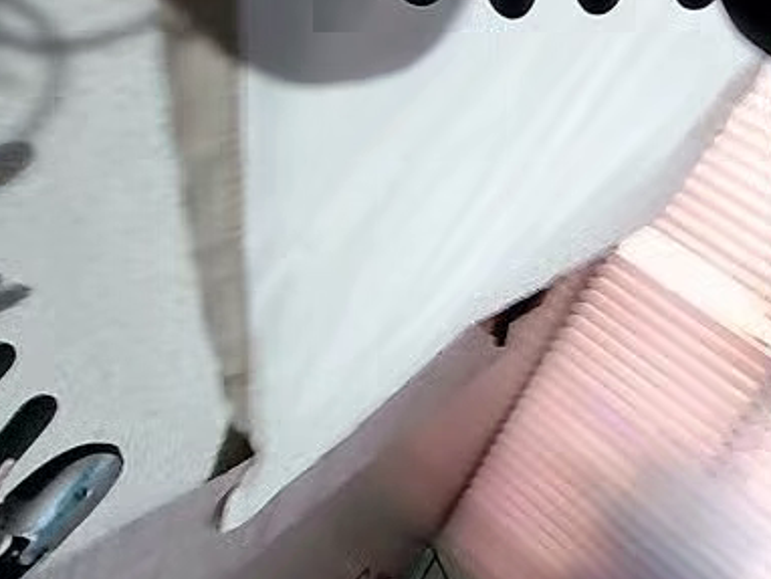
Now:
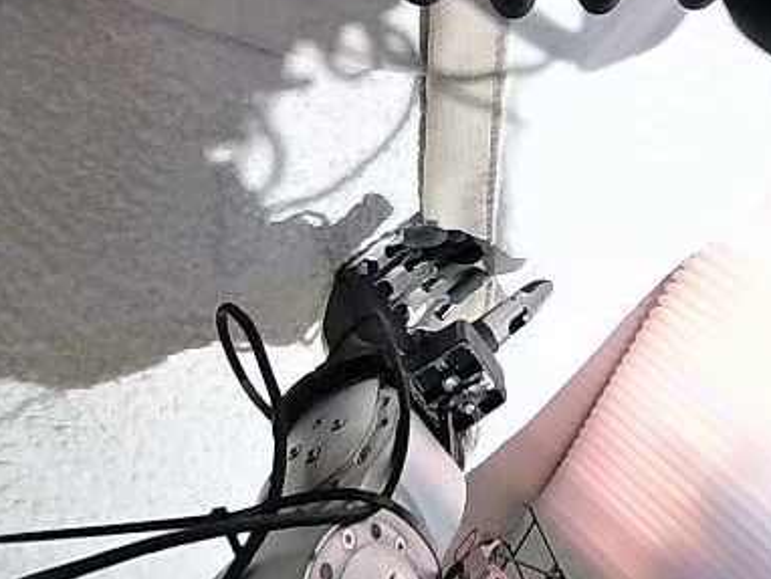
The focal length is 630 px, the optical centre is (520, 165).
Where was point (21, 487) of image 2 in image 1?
out of view
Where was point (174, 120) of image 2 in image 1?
out of view
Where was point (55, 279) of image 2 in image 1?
out of view
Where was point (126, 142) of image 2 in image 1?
out of view
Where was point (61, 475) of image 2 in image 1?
out of view
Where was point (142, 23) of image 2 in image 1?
out of view
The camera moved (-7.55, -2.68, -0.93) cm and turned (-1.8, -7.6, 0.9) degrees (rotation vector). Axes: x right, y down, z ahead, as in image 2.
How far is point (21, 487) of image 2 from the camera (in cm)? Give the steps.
Same point in image 1: out of view, so can't triangulate
Estimated depth: about 33.2 cm
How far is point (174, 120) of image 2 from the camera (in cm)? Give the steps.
Same point in image 1: out of view, so can't triangulate
Estimated depth: about 27.3 cm
